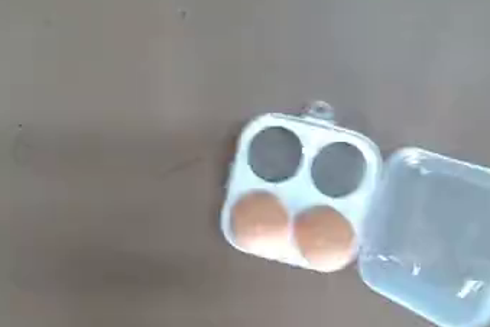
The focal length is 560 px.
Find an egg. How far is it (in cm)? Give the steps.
Position in the image: (325, 239)
Endpoints: (311, 209), (341, 268)
Apparent size = sqrt((341 - 311)^2 + (268 - 209)^2) = 66 px
Actual size ≈ 4.7 cm
Depth = focal length * actual size / apparent size = 560 * 4.7 / 66 = 39.9 cm
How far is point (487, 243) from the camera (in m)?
0.340
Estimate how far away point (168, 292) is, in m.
0.462
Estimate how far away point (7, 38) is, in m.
0.423
